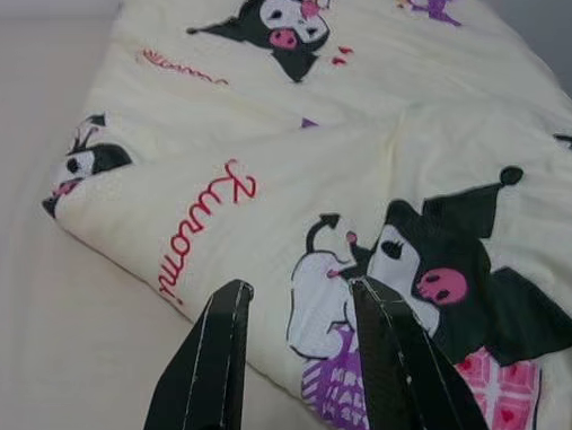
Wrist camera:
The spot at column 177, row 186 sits forty-four centimetres from the camera.
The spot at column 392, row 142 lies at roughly forty-eight centimetres from the camera.
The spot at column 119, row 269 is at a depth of forty-eight centimetres.
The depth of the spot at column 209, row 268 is forty centimetres.
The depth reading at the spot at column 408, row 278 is thirty-eight centimetres.
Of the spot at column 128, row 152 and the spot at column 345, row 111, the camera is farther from the spot at column 345, row 111.
